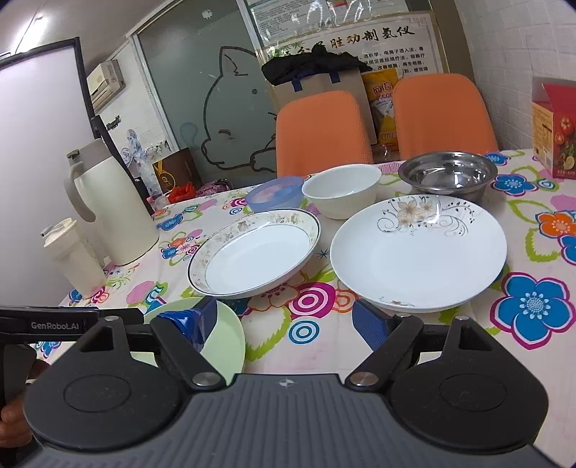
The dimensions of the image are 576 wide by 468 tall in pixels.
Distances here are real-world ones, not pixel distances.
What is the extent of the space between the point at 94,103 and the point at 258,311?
2.346 metres

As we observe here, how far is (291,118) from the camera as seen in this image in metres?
0.943

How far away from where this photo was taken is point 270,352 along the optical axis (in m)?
0.218

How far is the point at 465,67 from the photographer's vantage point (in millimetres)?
920

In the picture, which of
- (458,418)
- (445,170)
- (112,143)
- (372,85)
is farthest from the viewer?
(372,85)

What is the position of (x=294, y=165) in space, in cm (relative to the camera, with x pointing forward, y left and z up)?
(99.1, -2.2, 26.8)

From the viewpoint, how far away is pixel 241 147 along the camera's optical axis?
162.7 cm

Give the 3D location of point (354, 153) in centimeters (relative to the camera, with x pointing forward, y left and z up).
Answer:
(86.2, -22.3, 28.1)

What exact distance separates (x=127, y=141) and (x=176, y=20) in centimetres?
109.7

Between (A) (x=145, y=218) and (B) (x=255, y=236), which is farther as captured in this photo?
(A) (x=145, y=218)

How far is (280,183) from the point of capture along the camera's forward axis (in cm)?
46.2

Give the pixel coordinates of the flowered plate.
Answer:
(418, 252)

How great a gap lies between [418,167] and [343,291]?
0.786 feet

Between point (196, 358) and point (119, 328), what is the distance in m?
0.033

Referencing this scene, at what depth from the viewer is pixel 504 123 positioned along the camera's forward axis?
2.495 ft

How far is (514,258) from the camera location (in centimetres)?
20.0

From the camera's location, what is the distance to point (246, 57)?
1.267 meters

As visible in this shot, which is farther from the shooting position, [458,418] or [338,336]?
[338,336]
